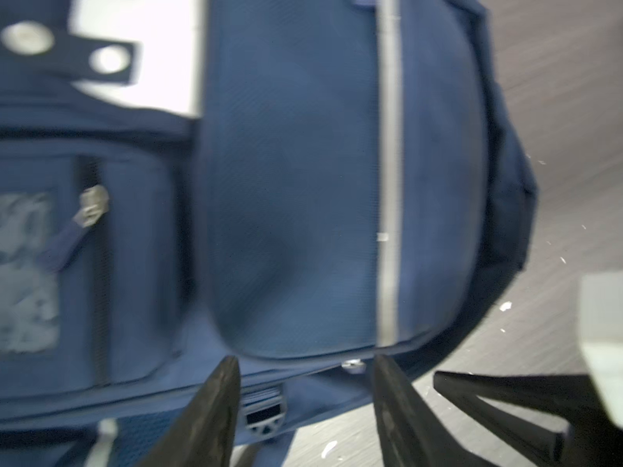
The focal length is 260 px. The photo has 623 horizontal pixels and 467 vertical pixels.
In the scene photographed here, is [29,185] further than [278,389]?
No

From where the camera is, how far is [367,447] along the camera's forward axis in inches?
9.54

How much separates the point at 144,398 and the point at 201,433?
110 mm

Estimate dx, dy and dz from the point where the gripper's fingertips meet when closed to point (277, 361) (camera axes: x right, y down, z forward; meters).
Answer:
(-0.014, 0.016, 0.045)

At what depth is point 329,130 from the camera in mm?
146

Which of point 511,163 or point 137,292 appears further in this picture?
point 511,163

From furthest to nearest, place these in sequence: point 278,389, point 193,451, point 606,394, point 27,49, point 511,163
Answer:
point 511,163 → point 278,389 → point 27,49 → point 606,394 → point 193,451

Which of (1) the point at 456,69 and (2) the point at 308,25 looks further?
(1) the point at 456,69

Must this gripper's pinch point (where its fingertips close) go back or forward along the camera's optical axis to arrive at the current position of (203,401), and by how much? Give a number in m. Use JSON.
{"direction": "back", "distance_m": 0.030}

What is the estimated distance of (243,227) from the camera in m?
0.13

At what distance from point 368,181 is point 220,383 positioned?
11.8cm

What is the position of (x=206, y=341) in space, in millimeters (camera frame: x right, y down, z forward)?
(-58, 55, 144)

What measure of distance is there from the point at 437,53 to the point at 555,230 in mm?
236

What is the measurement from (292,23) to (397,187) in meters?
0.10

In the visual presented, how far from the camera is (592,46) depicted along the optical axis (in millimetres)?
301

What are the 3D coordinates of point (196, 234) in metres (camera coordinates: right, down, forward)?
(-0.062, 0.000, 0.137)

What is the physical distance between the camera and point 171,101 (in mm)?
130

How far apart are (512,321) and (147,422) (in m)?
0.32

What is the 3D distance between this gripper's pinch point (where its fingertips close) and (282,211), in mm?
74

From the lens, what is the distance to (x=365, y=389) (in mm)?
191

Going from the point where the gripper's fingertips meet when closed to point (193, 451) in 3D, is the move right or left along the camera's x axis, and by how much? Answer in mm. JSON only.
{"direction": "left", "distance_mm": 19}

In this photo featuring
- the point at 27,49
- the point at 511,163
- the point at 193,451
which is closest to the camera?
the point at 193,451

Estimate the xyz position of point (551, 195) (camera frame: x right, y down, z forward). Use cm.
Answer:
(25.3, -3.8, 28.6)

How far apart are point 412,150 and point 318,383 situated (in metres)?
0.16

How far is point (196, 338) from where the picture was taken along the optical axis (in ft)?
0.47

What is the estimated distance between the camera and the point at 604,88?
0.30 metres

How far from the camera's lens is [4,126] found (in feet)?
0.38
